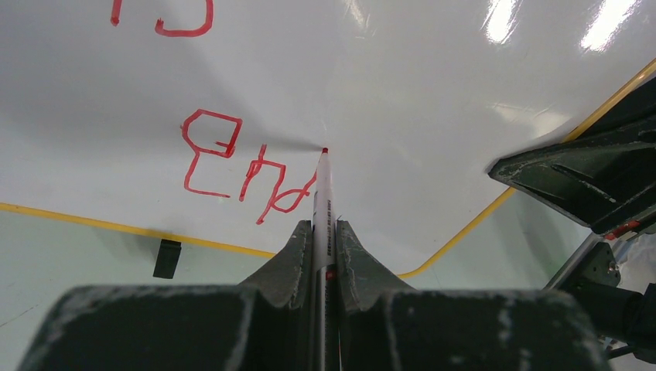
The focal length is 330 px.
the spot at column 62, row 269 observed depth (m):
0.215
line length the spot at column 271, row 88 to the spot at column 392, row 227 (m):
0.138
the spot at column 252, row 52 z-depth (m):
0.137
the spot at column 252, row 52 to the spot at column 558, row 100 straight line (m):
0.162
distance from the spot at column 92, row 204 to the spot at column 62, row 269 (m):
0.067
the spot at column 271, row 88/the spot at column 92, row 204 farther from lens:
spot at column 92, row 204
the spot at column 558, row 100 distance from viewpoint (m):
0.179
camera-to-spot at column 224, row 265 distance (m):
0.259
